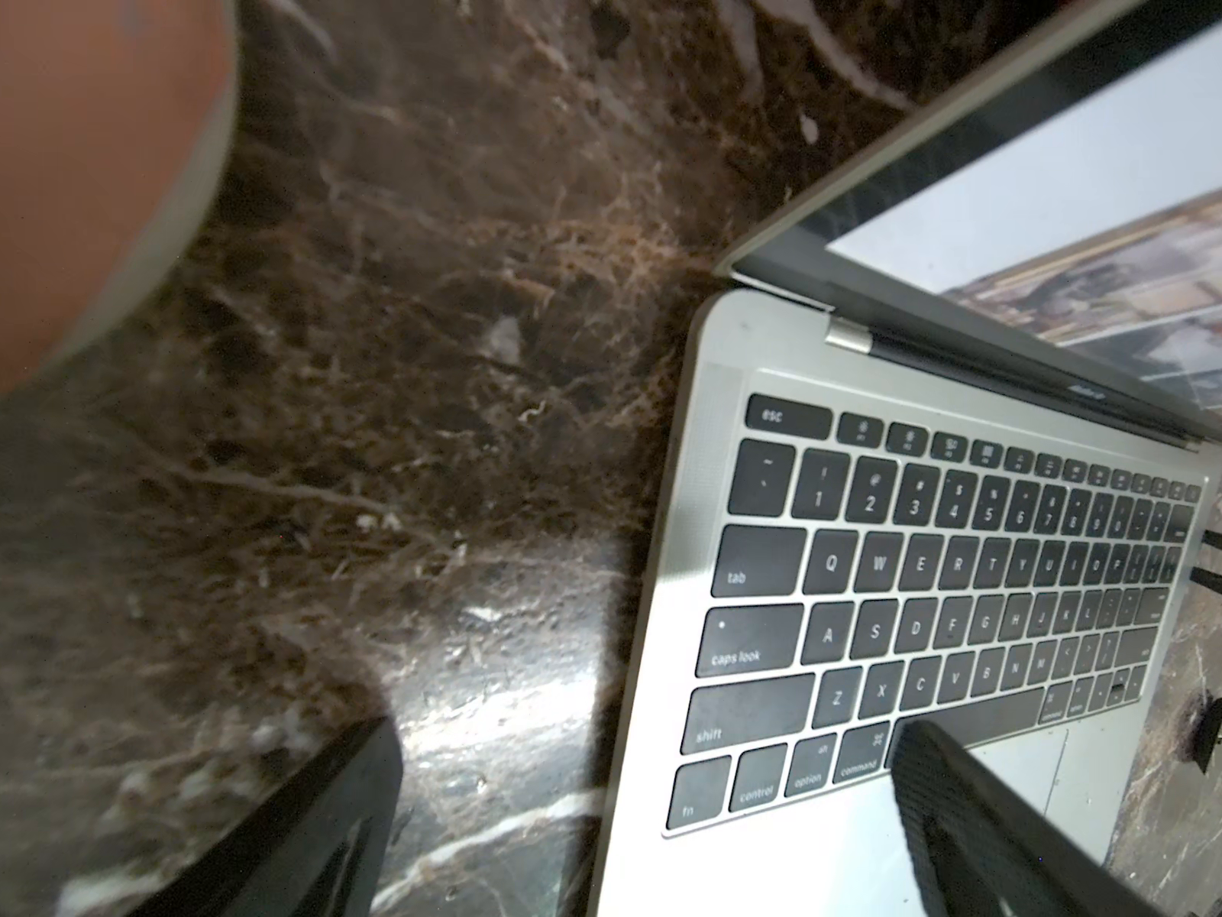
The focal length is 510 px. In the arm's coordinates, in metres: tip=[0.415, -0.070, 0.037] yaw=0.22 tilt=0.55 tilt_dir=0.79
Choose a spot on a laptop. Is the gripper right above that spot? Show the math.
Laptop: at (1074, 291)
Spot straight below the gripper: (595, 677)
Gap right in the picture ≈ 0.085 m
Gap up in the picture ≈ 0.078 m
Picture right, in the arm's axes = (cos(yaw), sin(yaw)) = (cos(0.22), sin(0.22)) = (0.976, 0.218)
Picture up, in the arm's axes = (-sin(yaw), cos(yaw)) = (-0.218, 0.976)
Move = gap right × picture right + gap up × picture up = 0.085 × (0.976, 0.218) + 0.078 × (-0.218, 0.976) = (0.066, 0.095) m
Target = tip + move = (0.415, -0.070) + (0.066, 0.095) = (0.481, 0.025) m
Length of the move = √(0.066² + 0.095²) = 0.116 m
Lined up (within 0.02 m)? 0.116 ≥ 0.02, so no
